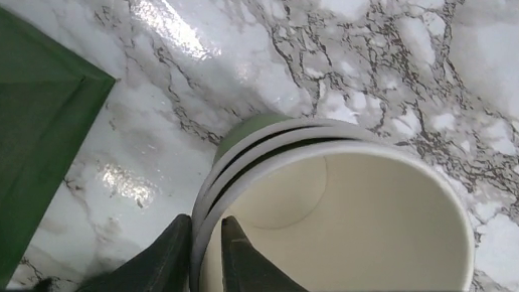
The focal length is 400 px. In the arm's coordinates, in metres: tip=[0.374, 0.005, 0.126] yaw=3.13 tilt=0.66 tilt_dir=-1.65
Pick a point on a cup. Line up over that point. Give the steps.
Cup: pixel (342, 208)
Spot straight below the gripper: (206, 225)
Gap right in the picture ≈ 0.068 m
Gap up in the picture ≈ -0.007 m, after correcting for the viewing angle (in raw pixels, the point is above the landing spot)
Picture right, in the arm's axes = (cos(yaw), sin(yaw)) = (cos(3.13), sin(3.13)) = (-1.000, 0.012)
Picture up, in the arm's axes = (-sin(yaw), cos(yaw)) = (-0.012, -1.000)
Move = gap right * picture right + gap up * picture up = 0.068 * (-1.000, 0.012) + (-0.007) * (-0.012, -1.000) = (-0.068, 0.008) m
Target = tip + move = (0.374, 0.005) + (-0.068, 0.008) = (0.306, 0.013) m
Distance to move = sqrt((-0.068)^2 + 0.008^2) = 0.068 m
Lined up to begin with (within 0.02 m)? 0.068 >= 0.02, so no
